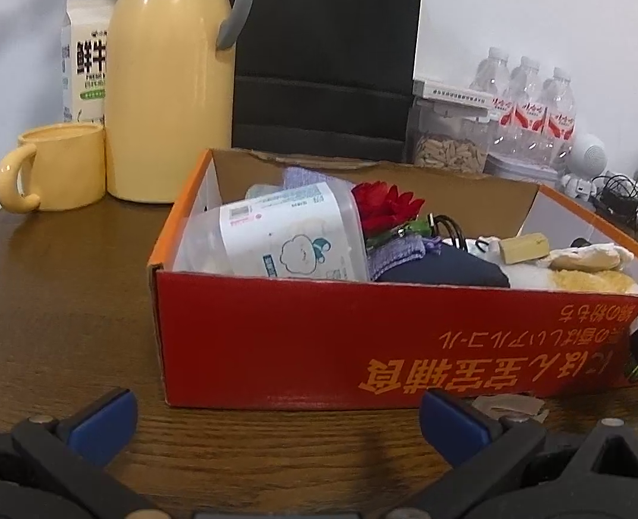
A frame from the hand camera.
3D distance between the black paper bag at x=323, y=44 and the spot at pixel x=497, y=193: 28 cm.
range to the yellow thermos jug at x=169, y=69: 37 cm.
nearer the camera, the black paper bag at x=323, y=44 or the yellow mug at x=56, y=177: The yellow mug.
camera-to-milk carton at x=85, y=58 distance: 42 cm.
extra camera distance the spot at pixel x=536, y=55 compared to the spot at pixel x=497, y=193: 22 cm.
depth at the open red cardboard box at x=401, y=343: 18 cm.
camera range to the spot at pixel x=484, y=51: 62 cm.
